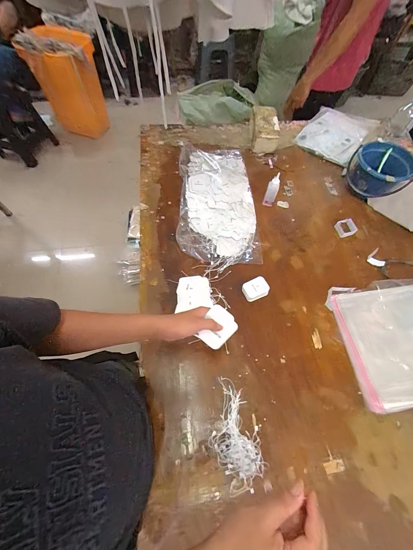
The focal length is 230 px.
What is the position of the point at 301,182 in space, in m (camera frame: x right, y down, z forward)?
(0.373, -0.363, 0.920)

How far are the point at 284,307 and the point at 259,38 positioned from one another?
2.18 meters

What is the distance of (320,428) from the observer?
555 mm

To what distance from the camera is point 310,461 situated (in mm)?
524

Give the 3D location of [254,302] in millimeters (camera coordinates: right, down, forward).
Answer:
(144, 81, 702)

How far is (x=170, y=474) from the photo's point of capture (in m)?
0.52

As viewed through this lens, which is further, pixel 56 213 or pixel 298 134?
pixel 56 213

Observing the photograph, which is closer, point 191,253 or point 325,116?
point 191,253

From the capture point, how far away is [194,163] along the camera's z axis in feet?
2.96

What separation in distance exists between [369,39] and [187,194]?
1.04 meters

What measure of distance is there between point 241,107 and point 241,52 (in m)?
0.61

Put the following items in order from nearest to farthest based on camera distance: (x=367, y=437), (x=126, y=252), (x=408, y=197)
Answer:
(x=367, y=437) < (x=408, y=197) < (x=126, y=252)

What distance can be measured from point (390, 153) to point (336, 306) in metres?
0.60

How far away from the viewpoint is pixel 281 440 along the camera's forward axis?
543mm

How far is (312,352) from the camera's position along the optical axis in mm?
639

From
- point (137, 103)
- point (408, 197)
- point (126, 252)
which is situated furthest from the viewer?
point (137, 103)

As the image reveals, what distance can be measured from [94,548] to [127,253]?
1371 mm

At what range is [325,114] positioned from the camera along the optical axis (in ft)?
3.49

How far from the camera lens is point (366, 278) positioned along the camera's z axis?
73.2 centimetres

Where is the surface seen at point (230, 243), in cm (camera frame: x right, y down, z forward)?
(7.8, -10.4, 76.9)

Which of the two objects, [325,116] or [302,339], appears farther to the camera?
[325,116]

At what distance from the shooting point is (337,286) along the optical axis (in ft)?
2.36

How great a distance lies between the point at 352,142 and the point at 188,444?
1.24 metres
